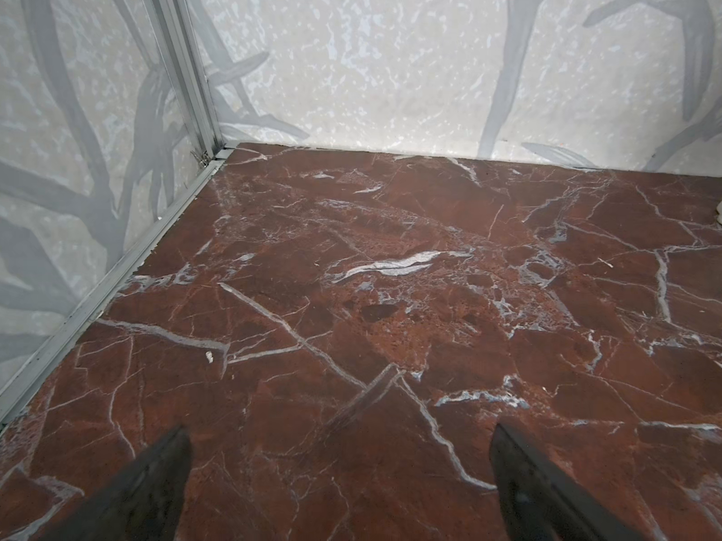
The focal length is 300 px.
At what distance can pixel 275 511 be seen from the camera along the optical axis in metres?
0.15

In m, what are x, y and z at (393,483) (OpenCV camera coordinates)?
(0.016, 0.103, 0.159)

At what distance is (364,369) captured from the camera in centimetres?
19.9

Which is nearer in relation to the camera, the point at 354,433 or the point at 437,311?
the point at 354,433

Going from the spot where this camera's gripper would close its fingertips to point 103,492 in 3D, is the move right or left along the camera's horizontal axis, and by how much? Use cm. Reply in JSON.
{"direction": "left", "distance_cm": 5.0}

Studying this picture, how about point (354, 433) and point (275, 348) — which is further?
point (275, 348)

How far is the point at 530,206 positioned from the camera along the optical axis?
32.5cm

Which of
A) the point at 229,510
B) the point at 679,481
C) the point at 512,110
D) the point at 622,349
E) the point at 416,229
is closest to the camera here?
the point at 229,510

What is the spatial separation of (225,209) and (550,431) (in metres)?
0.31

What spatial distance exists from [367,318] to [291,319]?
5.6 cm

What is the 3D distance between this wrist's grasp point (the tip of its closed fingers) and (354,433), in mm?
88

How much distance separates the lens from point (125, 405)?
174 mm

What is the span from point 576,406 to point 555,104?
13.37 inches

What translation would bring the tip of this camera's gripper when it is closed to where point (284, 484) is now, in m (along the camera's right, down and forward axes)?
(-0.033, 0.054, 0.062)

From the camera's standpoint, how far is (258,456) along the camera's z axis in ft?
0.53

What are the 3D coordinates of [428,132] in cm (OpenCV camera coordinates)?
(8.9, -17.3, 41.4)

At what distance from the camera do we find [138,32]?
314 mm

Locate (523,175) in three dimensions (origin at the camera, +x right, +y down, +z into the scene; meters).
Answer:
(0.186, -0.103, 0.365)

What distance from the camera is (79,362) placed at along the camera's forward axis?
0.19m

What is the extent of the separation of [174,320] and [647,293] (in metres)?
0.36

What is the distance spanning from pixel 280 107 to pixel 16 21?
25.0 cm

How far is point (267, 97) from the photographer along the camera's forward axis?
40.2cm

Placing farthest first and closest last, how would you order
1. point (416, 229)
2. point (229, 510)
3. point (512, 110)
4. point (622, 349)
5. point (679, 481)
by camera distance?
1. point (512, 110)
2. point (416, 229)
3. point (622, 349)
4. point (679, 481)
5. point (229, 510)

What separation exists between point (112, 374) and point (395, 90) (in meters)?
0.40

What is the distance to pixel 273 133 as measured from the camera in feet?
1.42

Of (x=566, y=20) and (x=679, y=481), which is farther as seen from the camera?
(x=566, y=20)

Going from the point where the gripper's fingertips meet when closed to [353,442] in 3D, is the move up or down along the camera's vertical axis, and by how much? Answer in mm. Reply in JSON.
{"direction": "down", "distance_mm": 40}
